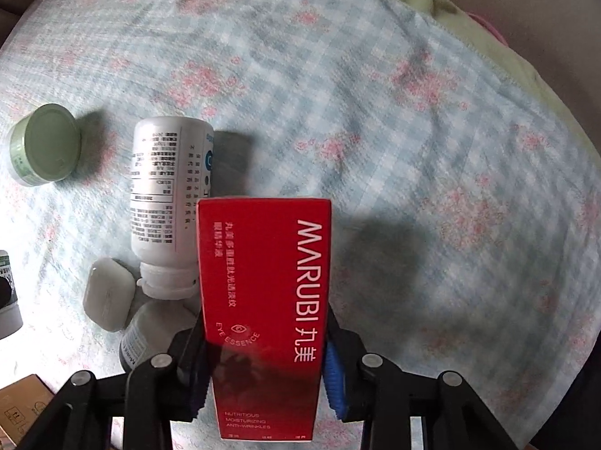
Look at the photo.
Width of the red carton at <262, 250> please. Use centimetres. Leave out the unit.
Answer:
4.0
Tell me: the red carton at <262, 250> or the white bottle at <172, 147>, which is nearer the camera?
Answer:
red carton
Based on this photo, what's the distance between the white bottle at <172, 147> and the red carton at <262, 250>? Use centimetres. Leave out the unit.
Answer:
9.4
